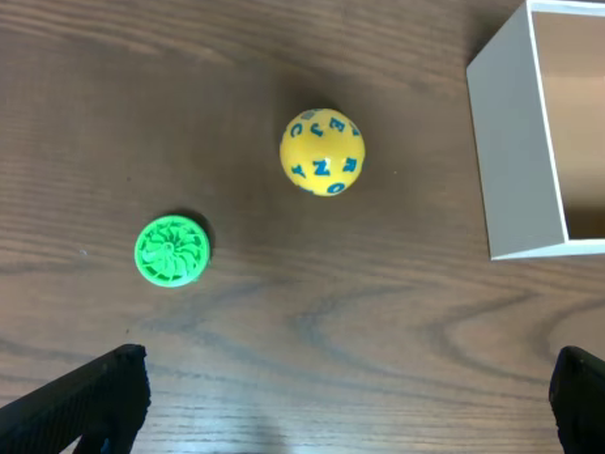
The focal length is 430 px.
Query: Keeping the green disc where it is, which way must the ball be moved to reach it, right or left?
Result: Left
Query: Is a gripper opening of 0.09 m too small to fit around the ball?
Result: No
Query: width of the green disc more than 0.09 m?
Result: No
Query: On the screen, to get to the ball, which vertical direction does the green disc need to take?
Result: Up
